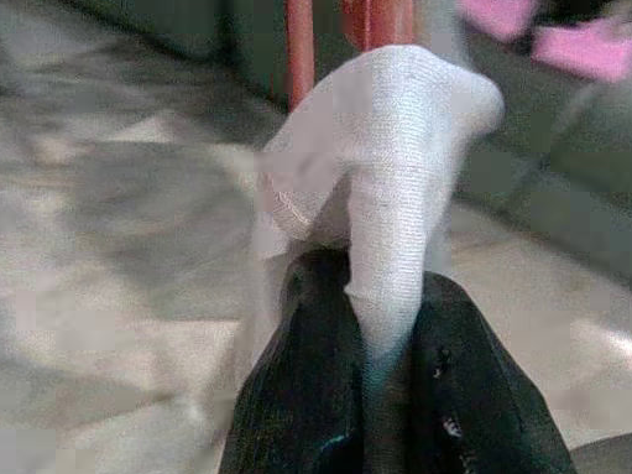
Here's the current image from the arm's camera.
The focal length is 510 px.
The depth of the spot at [27, 376] is 784 mm.
Along the camera's viewing axis, the spot at [223, 318] is 868 mm out.
The spot at [396, 369] lies at roughly 69 mm from the camera.
The Euclidean distance from the spot at [79, 225] to the spot at [27, 376] measures 281 mm.
The distance from the camera to the spot at [458, 69] is 77 mm.
Measured point to point, the spot at [458, 69] and the spot at [223, 318] are 830 mm apart.
Relative to the camera, the spot at [51, 234] sits at a depth of 910 mm.
The spot at [381, 215] has a depth from the camera of 68 mm.
